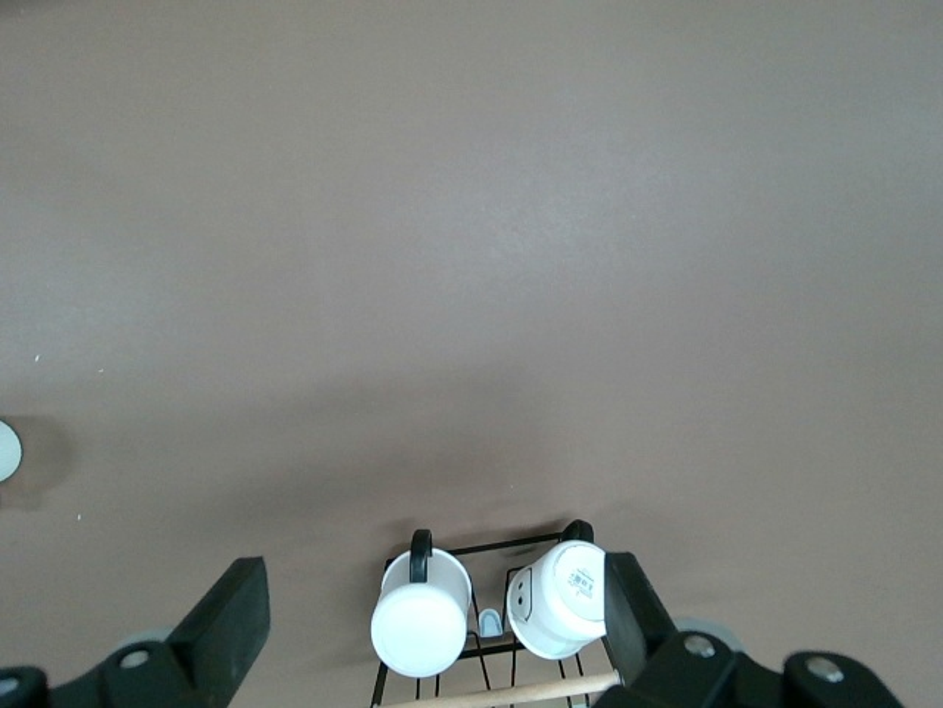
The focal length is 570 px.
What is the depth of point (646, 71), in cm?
59.8
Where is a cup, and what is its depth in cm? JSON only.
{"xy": [420, 615], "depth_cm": 50.8}
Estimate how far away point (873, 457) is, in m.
0.65
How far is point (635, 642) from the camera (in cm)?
11.9
